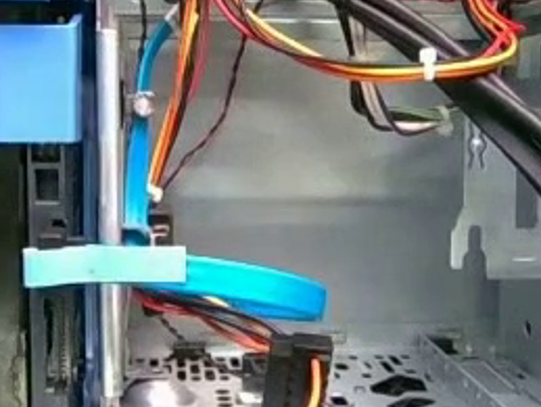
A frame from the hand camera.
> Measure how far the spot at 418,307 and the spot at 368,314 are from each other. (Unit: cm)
2 centimetres.
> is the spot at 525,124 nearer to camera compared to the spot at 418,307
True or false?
True.
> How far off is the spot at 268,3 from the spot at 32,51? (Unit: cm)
17 centimetres.
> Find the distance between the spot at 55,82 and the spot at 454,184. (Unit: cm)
22 centimetres.
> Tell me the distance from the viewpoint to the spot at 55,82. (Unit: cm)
18 centimetres.
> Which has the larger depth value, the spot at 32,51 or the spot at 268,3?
The spot at 268,3.
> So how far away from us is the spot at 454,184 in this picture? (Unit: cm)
35 centimetres.
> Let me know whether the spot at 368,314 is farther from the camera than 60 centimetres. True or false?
False.
